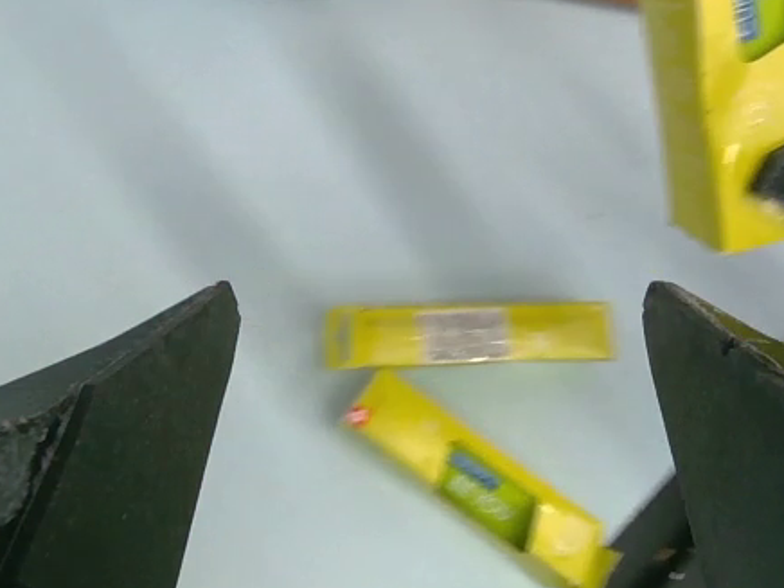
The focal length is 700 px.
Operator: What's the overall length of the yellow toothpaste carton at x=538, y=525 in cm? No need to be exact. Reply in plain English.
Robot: 18 cm or so.
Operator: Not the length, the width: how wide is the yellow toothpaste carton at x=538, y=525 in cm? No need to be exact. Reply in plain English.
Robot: Looks like 4 cm.
